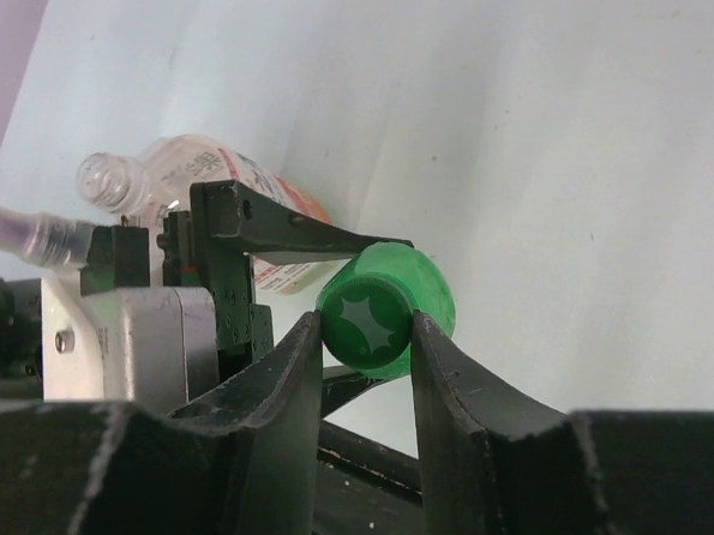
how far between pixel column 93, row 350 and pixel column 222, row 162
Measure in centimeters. around 19.2 centimeters
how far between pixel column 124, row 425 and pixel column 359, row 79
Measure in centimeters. around 45.3 centimeters
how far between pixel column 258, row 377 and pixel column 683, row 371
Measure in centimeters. around 34.2 centimeters
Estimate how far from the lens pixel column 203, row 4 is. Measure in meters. around 0.530 meters
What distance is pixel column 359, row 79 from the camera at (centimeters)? around 44.6 centimeters
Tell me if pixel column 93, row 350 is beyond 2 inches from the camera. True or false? true
